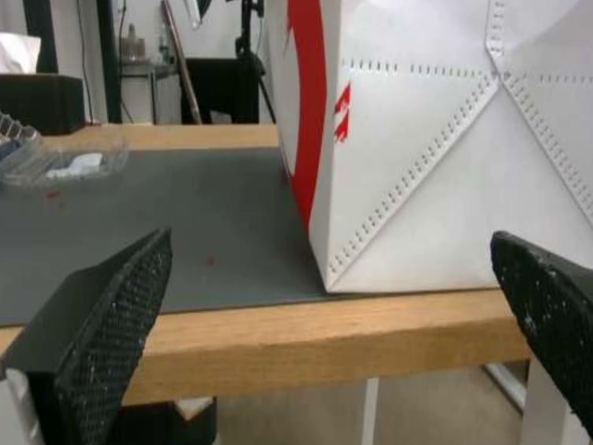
Which is closer: the mat at 213,213, the spot at pixel 428,344?
A: the spot at pixel 428,344
B: the mat at 213,213
Answer:
A: the spot at pixel 428,344
Which is closer: the spot at pixel 517,402, the spot at pixel 53,58?
A: the spot at pixel 53,58
B: the spot at pixel 517,402
Answer:
A: the spot at pixel 53,58
Which is closer: the spot at pixel 397,195, the spot at pixel 407,437?
A: the spot at pixel 407,437
B: the spot at pixel 397,195
Answer:
B: the spot at pixel 397,195
what is distance between the mat at 213,213 and the spot at pixel 428,344
A: 10.9 centimetres
B: 3.0 centimetres
C: 20.9 centimetres
D: 5.7 centimetres
Answer:
C: 20.9 centimetres
